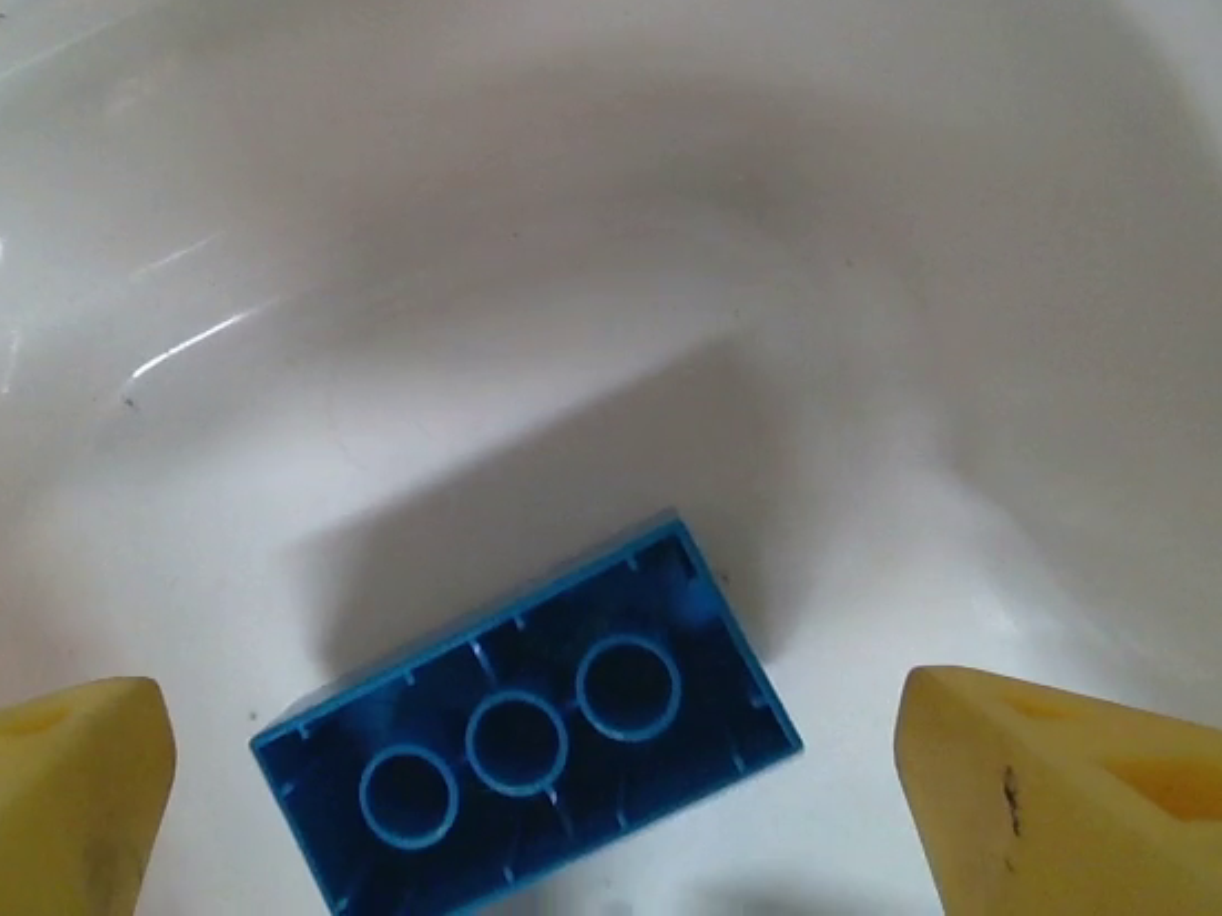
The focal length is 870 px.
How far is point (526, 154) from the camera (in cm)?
12.9
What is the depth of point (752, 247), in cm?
12.6
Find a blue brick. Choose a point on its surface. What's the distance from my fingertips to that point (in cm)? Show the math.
Where the fingertips would meet: at (534, 712), depth: about 9.3 cm
Blue brick: at (528, 730), depth: about 11.3 cm
Forward = object depth - fingertip depth = 11.3 - 9.3 = 2.0 cm
Right of the fingertips: about 0.0 cm
Down from the fingertips: about 1.0 cm
Distance = sqrt(forward^2 + right^2 + down^2) = sqrt(2.0^2 + 0.0^2 + 1.0^2) = 2.2 cm
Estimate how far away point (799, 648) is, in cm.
12.5
